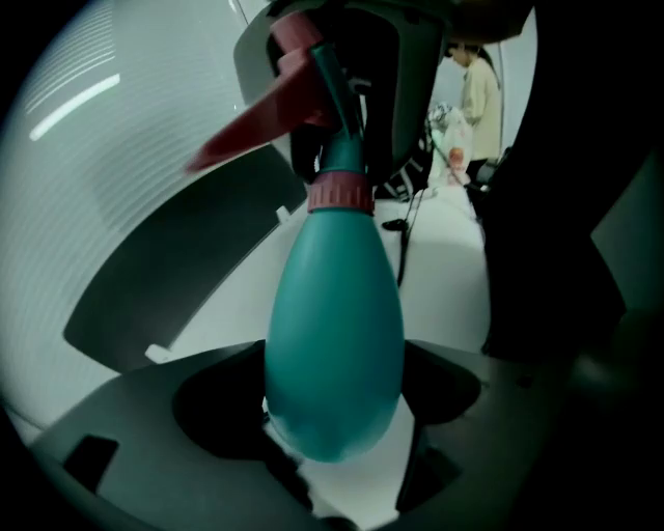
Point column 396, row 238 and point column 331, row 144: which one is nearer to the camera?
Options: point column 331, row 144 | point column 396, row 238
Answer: point column 331, row 144
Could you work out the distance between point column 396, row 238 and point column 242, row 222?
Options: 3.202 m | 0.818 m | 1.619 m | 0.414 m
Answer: 0.414 m
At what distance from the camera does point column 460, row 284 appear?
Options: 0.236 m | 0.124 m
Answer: 0.236 m
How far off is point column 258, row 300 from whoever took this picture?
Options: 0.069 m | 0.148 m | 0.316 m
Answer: 0.316 m
